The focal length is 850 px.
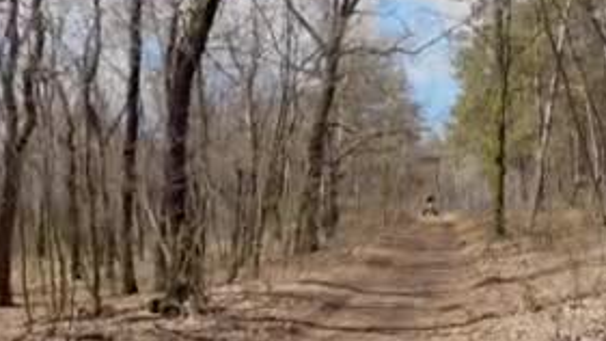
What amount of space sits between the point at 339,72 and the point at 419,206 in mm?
47931

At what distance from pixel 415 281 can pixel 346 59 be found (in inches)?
457

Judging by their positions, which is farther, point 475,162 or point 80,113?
point 475,162

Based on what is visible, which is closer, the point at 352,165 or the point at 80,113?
the point at 80,113

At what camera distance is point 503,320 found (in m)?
11.4

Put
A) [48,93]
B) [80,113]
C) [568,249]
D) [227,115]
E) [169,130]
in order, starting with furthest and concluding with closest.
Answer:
[227,115] → [80,113] → [48,93] → [568,249] → [169,130]

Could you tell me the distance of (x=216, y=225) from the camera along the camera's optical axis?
2141 cm

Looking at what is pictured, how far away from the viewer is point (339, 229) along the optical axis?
3563 centimetres

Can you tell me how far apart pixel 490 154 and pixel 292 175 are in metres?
11.7

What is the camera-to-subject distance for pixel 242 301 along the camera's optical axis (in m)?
14.5

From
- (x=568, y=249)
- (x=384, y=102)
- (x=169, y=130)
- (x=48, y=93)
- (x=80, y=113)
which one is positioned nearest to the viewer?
(x=169, y=130)

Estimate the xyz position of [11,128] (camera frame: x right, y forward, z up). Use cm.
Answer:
(-578, 1806, 83)

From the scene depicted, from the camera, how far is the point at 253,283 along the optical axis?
57.4 ft

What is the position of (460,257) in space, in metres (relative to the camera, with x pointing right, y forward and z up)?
(4.63, 24.63, -2.57)

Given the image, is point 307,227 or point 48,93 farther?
point 307,227

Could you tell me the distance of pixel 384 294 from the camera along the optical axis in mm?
16300

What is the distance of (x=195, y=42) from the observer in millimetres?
13115

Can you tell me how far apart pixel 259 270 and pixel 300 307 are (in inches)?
233

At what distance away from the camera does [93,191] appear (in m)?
18.4

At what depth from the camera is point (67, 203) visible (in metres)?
19.2

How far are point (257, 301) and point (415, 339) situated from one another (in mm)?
4090

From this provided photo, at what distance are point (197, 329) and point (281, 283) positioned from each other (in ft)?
21.3

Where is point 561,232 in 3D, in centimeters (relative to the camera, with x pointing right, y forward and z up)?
(666, 2127, -158)
